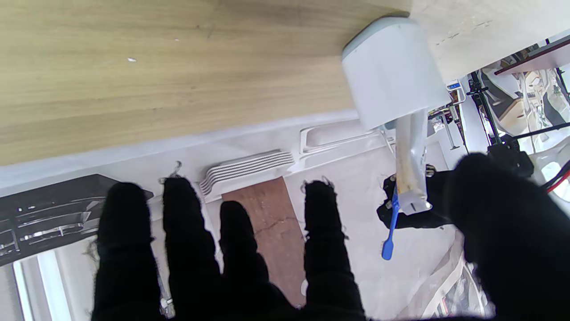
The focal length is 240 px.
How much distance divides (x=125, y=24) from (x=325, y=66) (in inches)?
10.57

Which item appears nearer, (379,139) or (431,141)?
(379,139)

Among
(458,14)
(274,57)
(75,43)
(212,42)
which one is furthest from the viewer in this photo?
(458,14)

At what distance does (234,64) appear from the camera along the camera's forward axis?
272mm

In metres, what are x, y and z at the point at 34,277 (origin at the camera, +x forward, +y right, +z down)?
(0.376, -0.385, 0.179)

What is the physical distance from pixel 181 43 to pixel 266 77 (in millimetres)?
147

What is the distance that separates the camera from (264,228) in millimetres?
575

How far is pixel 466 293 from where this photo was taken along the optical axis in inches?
36.14

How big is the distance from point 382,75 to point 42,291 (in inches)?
23.00

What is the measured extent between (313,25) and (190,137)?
1.149 ft

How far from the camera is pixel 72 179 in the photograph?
0.429 m

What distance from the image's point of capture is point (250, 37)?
0.230 m

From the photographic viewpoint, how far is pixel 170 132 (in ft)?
1.421

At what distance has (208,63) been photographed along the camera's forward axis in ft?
0.828

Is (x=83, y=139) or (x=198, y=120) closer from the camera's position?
(x=83, y=139)

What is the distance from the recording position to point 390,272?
2.428 ft

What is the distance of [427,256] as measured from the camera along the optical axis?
33.64 inches

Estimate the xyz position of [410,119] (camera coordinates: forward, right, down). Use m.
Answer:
(0.269, 0.147, -0.049)

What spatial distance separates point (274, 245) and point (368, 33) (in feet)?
1.535

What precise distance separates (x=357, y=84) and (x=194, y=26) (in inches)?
7.89

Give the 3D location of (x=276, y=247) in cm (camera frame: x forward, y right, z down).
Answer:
(57.6, -0.4, 19.9)

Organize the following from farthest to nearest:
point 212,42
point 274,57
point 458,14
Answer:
1. point 458,14
2. point 274,57
3. point 212,42
